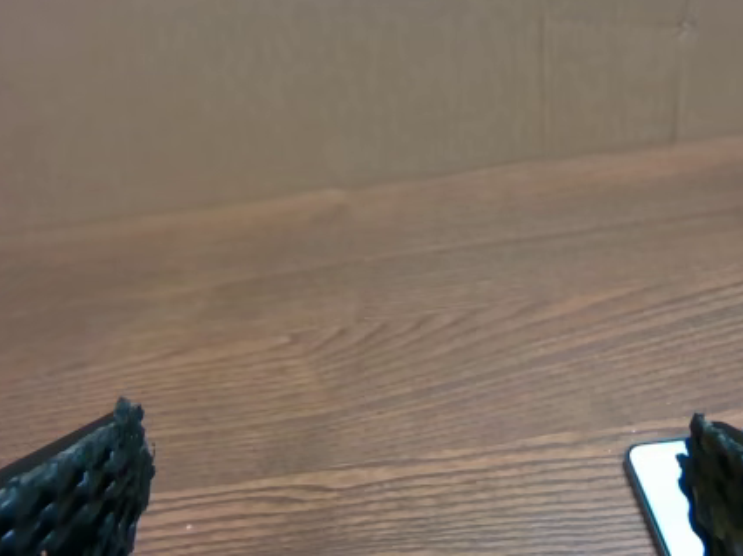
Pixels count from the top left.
fingertip plane to the phone: 0.131 meters
sideways offset of the phone from fingertips: right by 0.113 meters
Tool tip up/down in camera frame to the phone: down
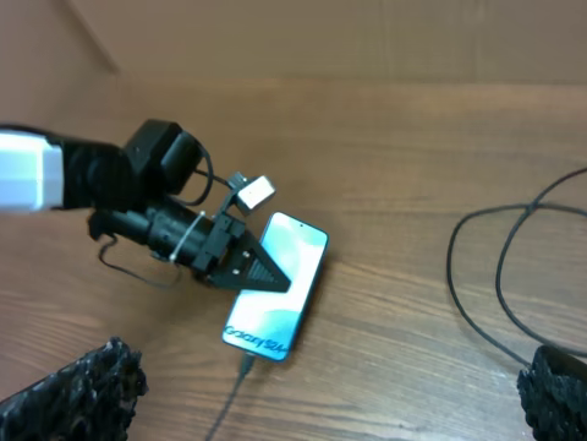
fingertip plane to the phone: 0.279 meters
sideways offset of the phone from fingertips: left by 0.080 meters
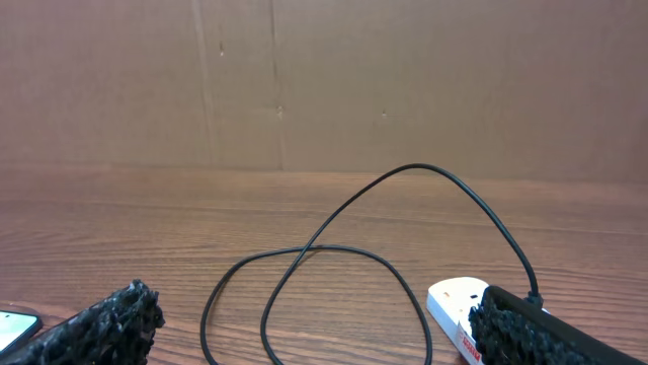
fingertip plane to the phone at (21, 324): 0.153 meters
sideways offset of the phone at (21, 324) from fingertips: left by 0.287 meters
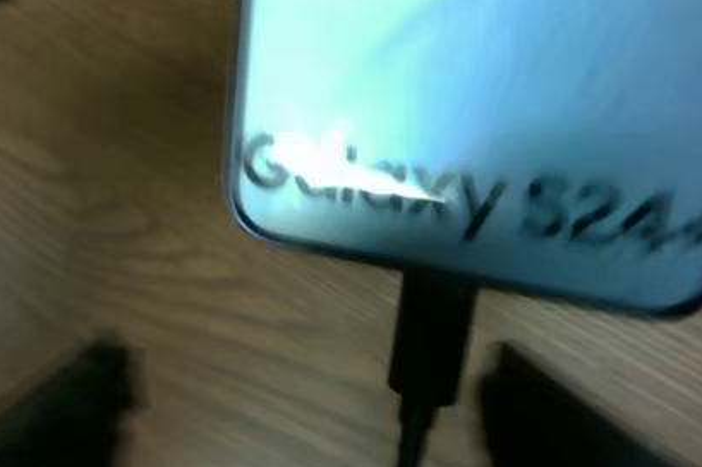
sideways offset of the black connector at (441, 321) from fingertips: right by 0.022 meters
